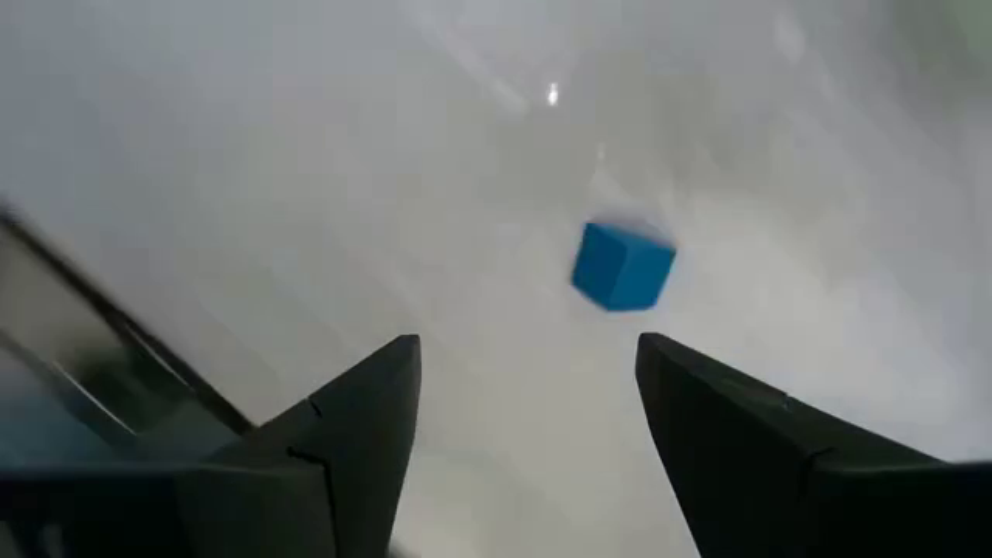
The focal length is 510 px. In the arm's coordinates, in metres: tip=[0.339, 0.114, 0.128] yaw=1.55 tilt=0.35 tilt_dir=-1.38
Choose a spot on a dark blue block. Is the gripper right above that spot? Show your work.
Dark blue block: at (625, 261)
Spot straight below the gripper: (618, 201)
Error right in the picture ≈ 0.006 m
Error up in the picture ≈ -0.020 m
Picture right, in the arm's axes = (cos(yaw), sin(yaw)) = (cos(1.55), sin(1.55)) = (0.021, 1.000)
Picture up, in the arm's axes = (-sin(yaw), cos(yaw)) = (-1.000, 0.021)
Move = error right × picture right + error up × picture up = 0.006 × (0.021, 1.000) + (-0.020) × (-1.000, 0.021) = (0.020, 0.006) m
Goal = tip + move = (0.339, 0.114) + (0.020, 0.006) = (0.359, 0.120) m
Distance to move = √(0.020² + 0.006²) = 0.021 m
Lined up (within 0.02 m)? 0.021 ≥ 0.02, so no
